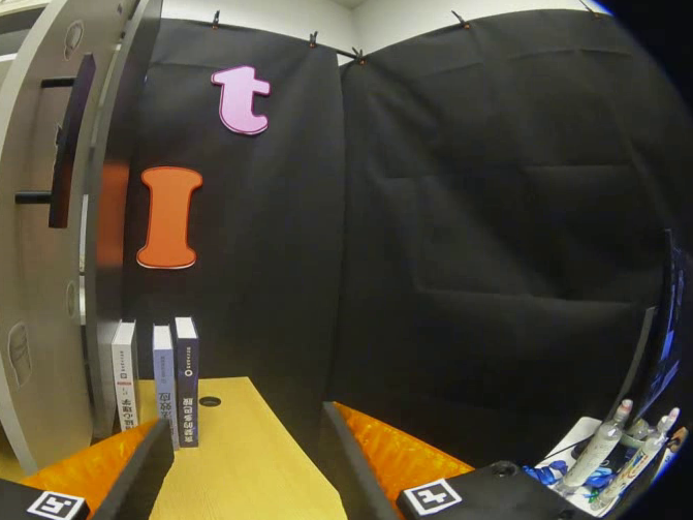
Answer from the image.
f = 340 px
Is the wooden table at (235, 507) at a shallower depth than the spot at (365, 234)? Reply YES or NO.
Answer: YES
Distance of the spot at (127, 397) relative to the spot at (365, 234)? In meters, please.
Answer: roughly 0.83 meters
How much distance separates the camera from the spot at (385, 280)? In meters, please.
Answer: Its depth is about 1.00 meters.
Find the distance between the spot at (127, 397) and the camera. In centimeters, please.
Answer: The camera is 45 centimeters from the spot at (127, 397).
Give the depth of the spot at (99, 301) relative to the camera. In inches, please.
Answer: It's 14 inches away.
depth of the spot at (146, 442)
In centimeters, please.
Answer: It's roughly 9 centimeters from the lens.
